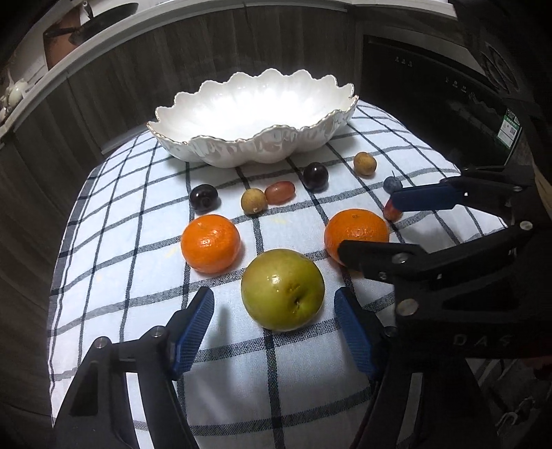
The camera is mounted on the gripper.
<question>Which has the lower depth value, the checked cloth at (138, 276) or the white scalloped bowl at (173, 121)?</question>
<answer>The checked cloth</answer>
<question>Which is at a greater distance from the camera, the point at (295, 208) or the green apple at (283, 289)?</question>
<answer>The point at (295, 208)</answer>
<question>Of the point at (397, 149) and the point at (220, 400), which one is farther from the camera?</question>
<answer>The point at (397, 149)</answer>
<question>Find the depth of the point at (125, 157).</question>
<answer>29cm</answer>
<question>Give me the range from the camera to the point at (168, 169).</question>
<answer>25cm</answer>
<question>So which is further, the point at (244, 370) or the point at (183, 180)?</question>
<answer>The point at (183, 180)</answer>
